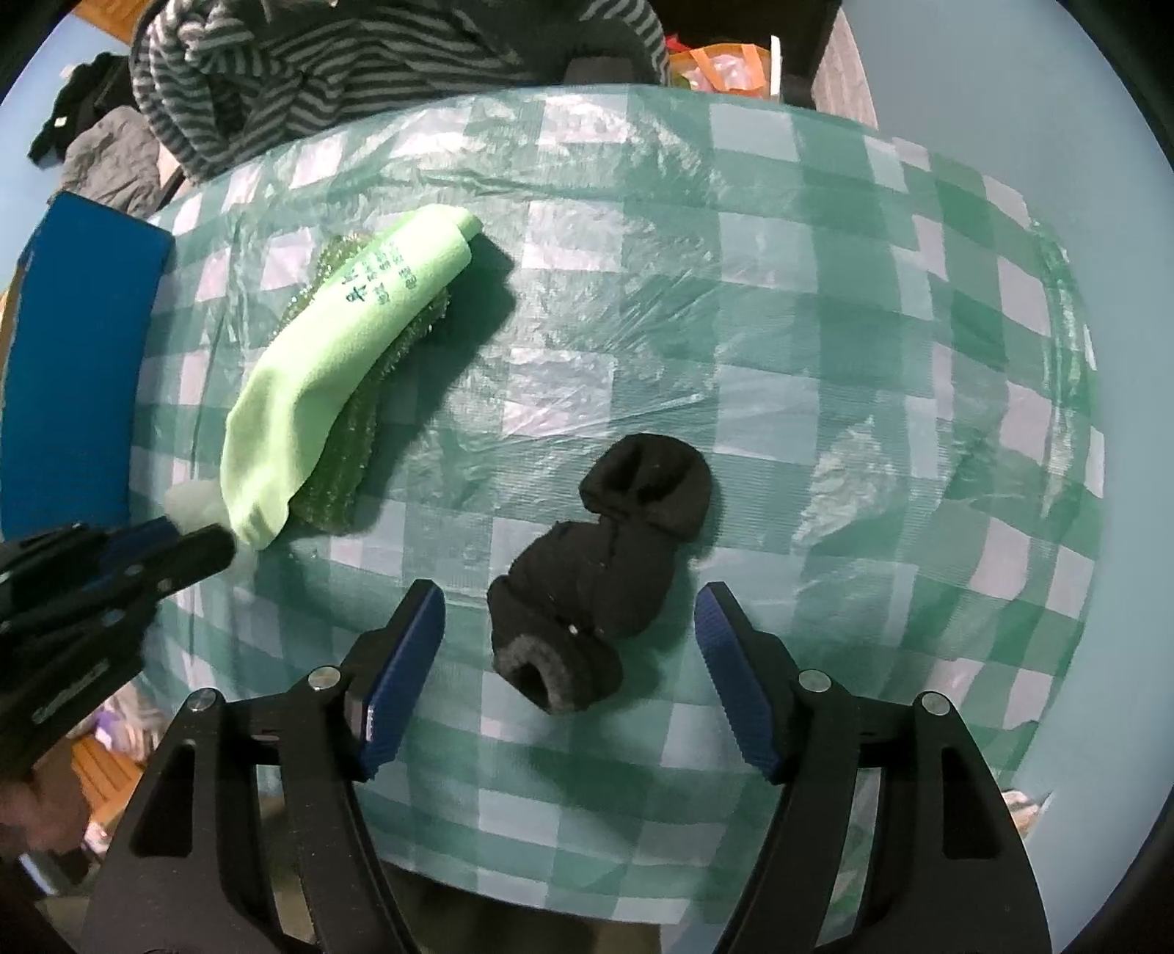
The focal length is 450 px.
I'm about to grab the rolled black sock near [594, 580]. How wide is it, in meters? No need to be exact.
About 0.04 meters
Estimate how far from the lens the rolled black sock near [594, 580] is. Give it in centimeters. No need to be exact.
About 12 centimeters
